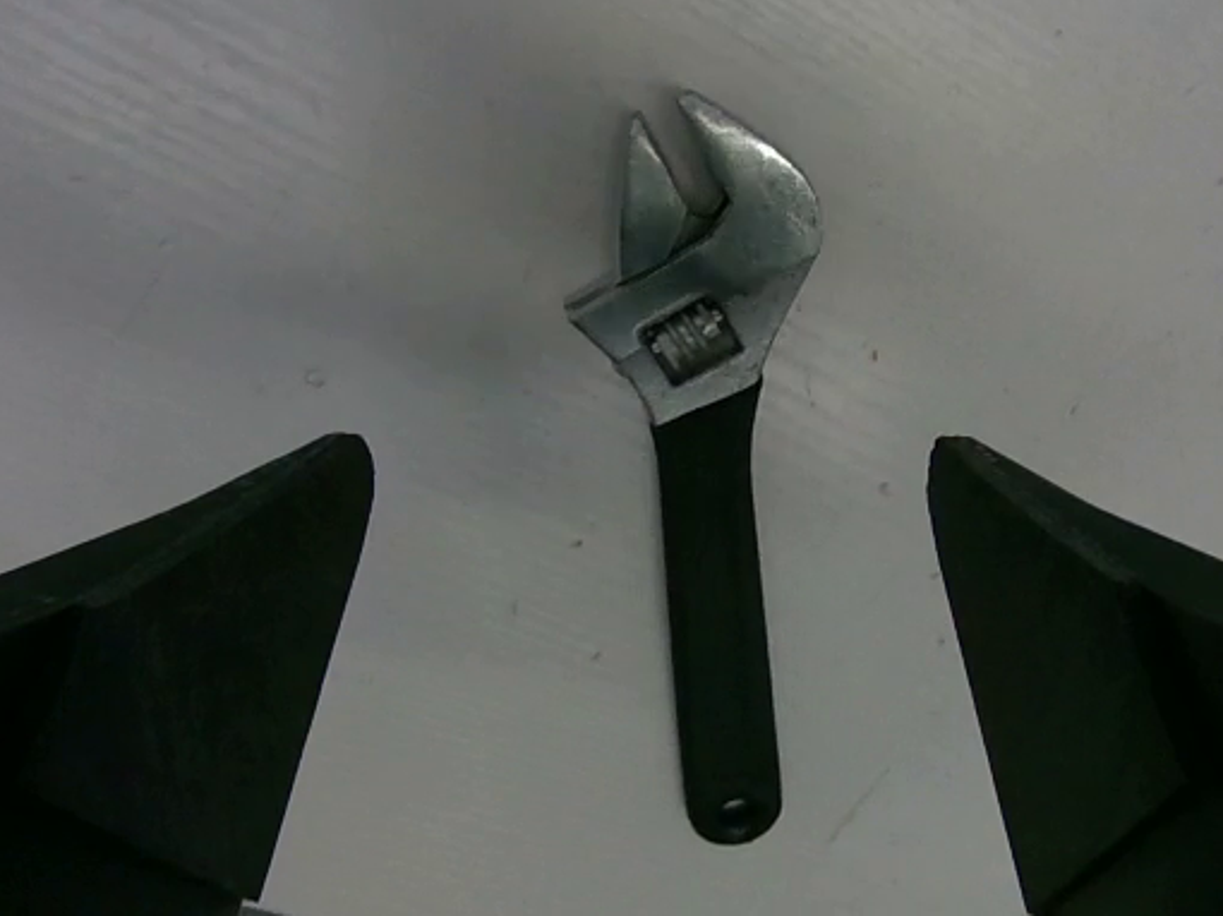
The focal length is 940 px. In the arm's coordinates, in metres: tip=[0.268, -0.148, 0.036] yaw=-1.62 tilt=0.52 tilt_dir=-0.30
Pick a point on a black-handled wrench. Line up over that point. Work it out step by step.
Black-handled wrench: at (708, 557)
Where the gripper would land: (628, 377)
Gap right in the picture ≈ 0.016 m
Gap up in the picture ≈ -0.043 m
Picture right, in the arm's axes = (cos(yaw), sin(yaw)) = (cos(-1.62), sin(-1.62)) = (-0.049, -0.999)
Picture up, in the arm's axes = (-sin(yaw), cos(yaw)) = (0.999, -0.049)
Move = gap right × picture right + gap up × picture up = 0.016 × (-0.049, -0.999) + (-0.043) × (0.999, -0.049) = (-0.044, -0.014) m
Target = tip + move = (0.268, -0.148) + (-0.044, -0.014) = (0.224, -0.162) m
Length of the move = √((-0.044)² + (-0.014)²) = 0.046 m
Lined up before the move (within 0.02 m)? 0.046 ≥ 0.02, so no
